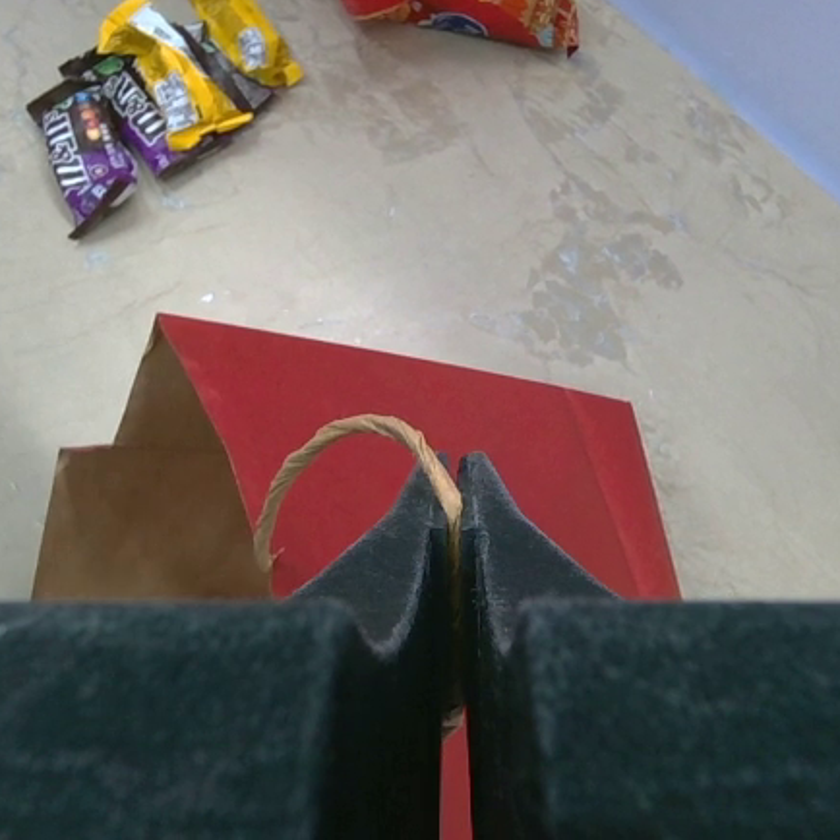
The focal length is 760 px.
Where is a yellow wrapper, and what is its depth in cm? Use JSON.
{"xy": [242, 31], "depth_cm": 59.0}
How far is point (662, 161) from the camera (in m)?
0.64
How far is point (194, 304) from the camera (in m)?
0.52
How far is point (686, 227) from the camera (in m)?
0.61
